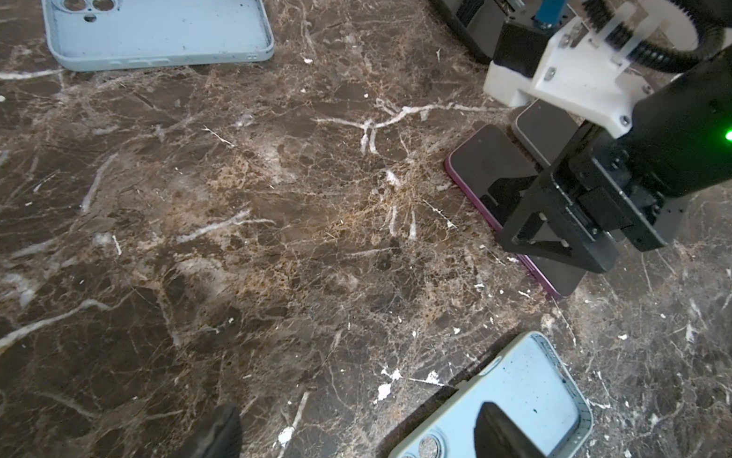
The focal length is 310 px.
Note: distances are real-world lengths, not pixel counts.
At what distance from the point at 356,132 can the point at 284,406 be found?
19.5 centimetres

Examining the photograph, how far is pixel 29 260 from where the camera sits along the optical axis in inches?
6.69

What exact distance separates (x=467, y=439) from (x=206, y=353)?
0.171m

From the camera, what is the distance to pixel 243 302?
0.194 m

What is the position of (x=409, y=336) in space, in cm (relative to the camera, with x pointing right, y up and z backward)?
(3.0, -7.0, -21.7)

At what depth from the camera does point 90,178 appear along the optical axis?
0.194 m

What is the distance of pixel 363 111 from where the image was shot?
0.273 meters

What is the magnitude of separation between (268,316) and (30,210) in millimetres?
149

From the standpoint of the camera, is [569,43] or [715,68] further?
[569,43]

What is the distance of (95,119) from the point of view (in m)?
0.207

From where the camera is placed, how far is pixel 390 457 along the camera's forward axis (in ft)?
0.600

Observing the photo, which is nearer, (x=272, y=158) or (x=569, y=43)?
(x=569, y=43)

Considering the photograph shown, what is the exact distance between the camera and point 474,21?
0.343 meters

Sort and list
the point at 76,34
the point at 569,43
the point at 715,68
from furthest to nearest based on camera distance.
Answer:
the point at 76,34 > the point at 569,43 > the point at 715,68

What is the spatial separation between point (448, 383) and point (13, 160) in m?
0.303

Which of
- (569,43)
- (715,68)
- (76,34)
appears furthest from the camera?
(76,34)

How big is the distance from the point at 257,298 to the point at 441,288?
5.19 inches

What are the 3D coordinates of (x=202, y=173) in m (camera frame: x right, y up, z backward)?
(-0.113, 0.035, -0.215)

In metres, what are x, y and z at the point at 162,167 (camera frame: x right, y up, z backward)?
(-0.136, 0.038, -0.208)

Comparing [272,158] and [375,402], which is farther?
[272,158]

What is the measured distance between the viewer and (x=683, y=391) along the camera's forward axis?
267 mm

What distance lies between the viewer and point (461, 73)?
0.324 meters

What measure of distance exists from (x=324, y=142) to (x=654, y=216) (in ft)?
0.697
